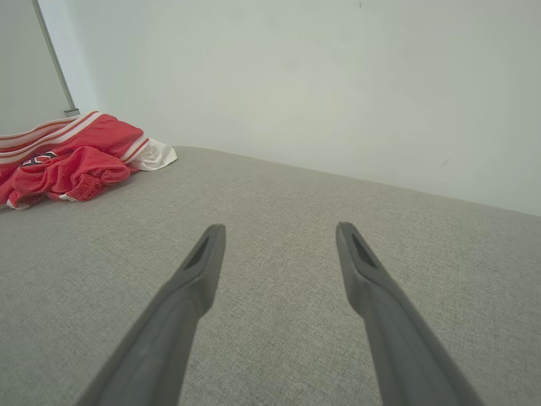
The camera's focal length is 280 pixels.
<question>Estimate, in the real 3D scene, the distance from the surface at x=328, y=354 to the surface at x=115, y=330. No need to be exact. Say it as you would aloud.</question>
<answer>One hundred sixty-nine millimetres</answer>
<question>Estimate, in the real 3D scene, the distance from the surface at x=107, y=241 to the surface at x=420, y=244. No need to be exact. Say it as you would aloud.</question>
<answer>Three hundred forty millimetres</answer>
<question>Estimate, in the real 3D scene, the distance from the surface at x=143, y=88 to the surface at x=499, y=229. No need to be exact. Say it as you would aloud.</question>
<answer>Nine hundred seventy-eight millimetres</answer>
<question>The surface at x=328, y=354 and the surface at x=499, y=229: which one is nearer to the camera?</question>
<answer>The surface at x=328, y=354</answer>
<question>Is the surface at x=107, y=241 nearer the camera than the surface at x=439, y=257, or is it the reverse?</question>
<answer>The surface at x=439, y=257</answer>
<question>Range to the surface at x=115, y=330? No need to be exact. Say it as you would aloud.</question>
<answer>Two hundred twenty millimetres</answer>
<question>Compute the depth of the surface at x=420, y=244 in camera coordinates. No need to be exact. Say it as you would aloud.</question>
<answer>Two hundred sixty-five millimetres</answer>
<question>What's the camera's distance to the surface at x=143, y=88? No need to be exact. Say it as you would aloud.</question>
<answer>Nine hundred seven millimetres</answer>
